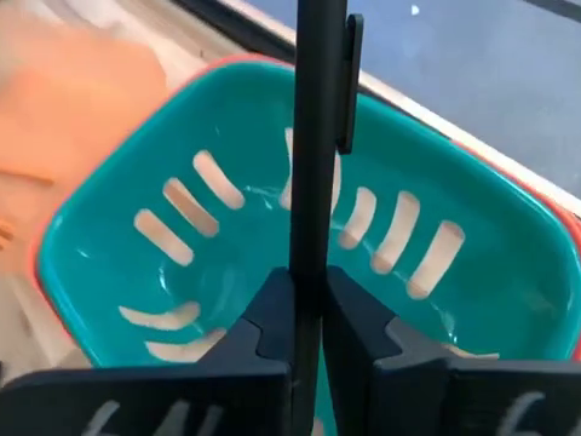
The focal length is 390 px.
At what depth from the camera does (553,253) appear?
0.514 ft

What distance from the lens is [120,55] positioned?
376 millimetres

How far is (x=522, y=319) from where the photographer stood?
0.579 ft

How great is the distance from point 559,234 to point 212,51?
1.037 feet

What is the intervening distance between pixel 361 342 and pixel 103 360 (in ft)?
0.391

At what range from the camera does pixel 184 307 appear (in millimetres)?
260

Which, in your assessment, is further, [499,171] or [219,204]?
[219,204]

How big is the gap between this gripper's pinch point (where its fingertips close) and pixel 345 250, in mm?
152

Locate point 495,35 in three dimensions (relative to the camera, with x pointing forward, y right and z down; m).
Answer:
(1.229, 0.632, -0.563)

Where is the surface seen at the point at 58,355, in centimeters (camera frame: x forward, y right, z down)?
(25.9, -15.9, 9.4)

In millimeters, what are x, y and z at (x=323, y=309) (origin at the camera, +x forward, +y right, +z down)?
(100, 8, 23)

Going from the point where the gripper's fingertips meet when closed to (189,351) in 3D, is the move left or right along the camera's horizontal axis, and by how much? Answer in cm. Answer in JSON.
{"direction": "left", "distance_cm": 6.6}

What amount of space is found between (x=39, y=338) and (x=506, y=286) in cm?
29.3

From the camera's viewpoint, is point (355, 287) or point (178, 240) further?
point (178, 240)

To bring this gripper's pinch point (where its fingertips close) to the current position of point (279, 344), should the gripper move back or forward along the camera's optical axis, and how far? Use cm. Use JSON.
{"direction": "back", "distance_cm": 4.5}

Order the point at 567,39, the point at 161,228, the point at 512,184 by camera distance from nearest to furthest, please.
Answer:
the point at 512,184, the point at 161,228, the point at 567,39

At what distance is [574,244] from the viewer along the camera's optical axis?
15.2cm

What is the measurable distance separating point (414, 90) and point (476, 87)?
17.4cm

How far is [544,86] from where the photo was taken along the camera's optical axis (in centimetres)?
113.5

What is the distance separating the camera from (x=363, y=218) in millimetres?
253

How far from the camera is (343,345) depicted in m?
0.083

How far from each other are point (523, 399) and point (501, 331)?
0.179m

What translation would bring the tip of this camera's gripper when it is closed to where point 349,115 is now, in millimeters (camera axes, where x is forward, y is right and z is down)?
(-18, 8, -42)

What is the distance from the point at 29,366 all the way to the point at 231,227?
16.8cm

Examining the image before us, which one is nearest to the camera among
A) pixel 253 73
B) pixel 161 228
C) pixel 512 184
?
pixel 512 184

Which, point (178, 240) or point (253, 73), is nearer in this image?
point (253, 73)

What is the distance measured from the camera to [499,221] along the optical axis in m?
0.172
